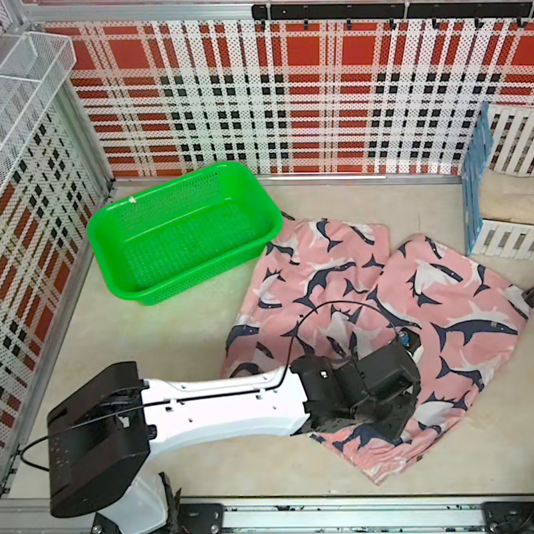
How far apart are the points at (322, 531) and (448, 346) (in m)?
0.392
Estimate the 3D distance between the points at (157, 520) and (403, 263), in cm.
64.6
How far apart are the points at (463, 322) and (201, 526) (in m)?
0.590
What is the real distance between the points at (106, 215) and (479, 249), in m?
0.818
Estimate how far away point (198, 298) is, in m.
1.023
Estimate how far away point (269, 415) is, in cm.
50.7
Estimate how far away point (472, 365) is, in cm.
91.8
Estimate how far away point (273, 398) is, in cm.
52.1
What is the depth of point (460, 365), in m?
0.920
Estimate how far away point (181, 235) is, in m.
1.131
